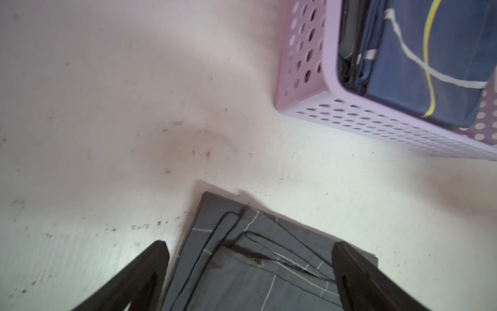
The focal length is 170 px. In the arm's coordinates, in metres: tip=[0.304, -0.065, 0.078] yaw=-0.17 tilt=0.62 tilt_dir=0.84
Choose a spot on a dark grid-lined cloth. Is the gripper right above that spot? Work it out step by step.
Dark grid-lined cloth: pixel (254, 261)
Going straight down, the gripper lands at: (225, 219)
Error right in the image ≈ 0.025 m
Error up in the image ≈ -0.036 m
Image right, in the arm's axes = (cos(yaw), sin(yaw)) = (cos(-0.17), sin(-0.17)) = (0.986, -0.169)
Image up, in the arm's axes = (-sin(yaw), cos(yaw)) = (0.169, 0.986)
Move = error right × image right + error up × image up = 0.025 × (0.986, -0.169) + (-0.036) × (0.169, 0.986) = (0.019, -0.040) m
Goal = tip + move = (0.304, -0.065) + (0.019, -0.040) = (0.323, -0.105) m
Length of the move = √(0.019² + (-0.040)²) = 0.044 m
Lined up (within 0.02 m)? 0.044 ≥ 0.02, so no
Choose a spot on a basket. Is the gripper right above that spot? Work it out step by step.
Basket: pixel (313, 97)
Going straight down, the gripper lands at: (225, 219)
Error right in the image ≈ 0.047 m
Error up in the image ≈ 0.086 m
Image right, in the arm's axes = (cos(yaw), sin(yaw)) = (cos(-0.17), sin(-0.17)) = (0.986, -0.169)
Image up, in the arm's axes = (-sin(yaw), cos(yaw)) = (0.169, 0.986)
Move = error right × image right + error up × image up = 0.047 × (0.986, -0.169) + 0.086 × (0.169, 0.986) = (0.061, 0.077) m
Goal = tip + move = (0.304, -0.065) + (0.061, 0.077) = (0.365, 0.012) m
Length of the move = √(0.061² + 0.077²) = 0.098 m
Lined up (within 0.02 m)? 0.098 ≥ 0.02, so no
